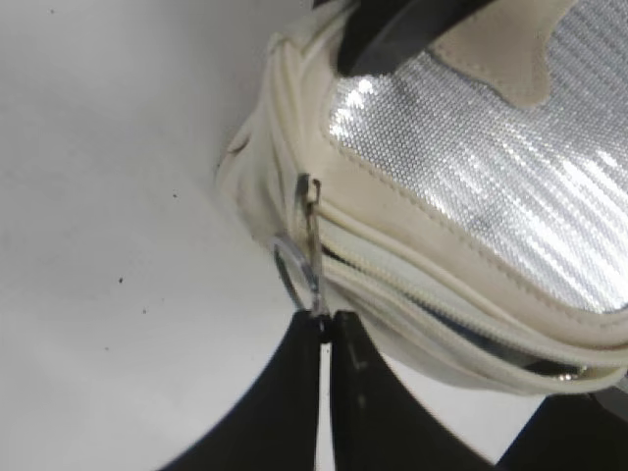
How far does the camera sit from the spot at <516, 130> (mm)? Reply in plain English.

Roughly 135mm from the viewpoint.

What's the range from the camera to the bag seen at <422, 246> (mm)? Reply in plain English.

Approximately 127mm.

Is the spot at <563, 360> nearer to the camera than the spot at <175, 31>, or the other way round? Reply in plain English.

The spot at <563, 360> is nearer.

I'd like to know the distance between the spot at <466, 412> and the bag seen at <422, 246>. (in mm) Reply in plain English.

It comes to 178mm.

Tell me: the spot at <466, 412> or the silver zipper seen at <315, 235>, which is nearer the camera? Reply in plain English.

The silver zipper seen at <315, 235> is closest.

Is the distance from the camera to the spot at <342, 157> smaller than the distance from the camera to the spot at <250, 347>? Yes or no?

yes

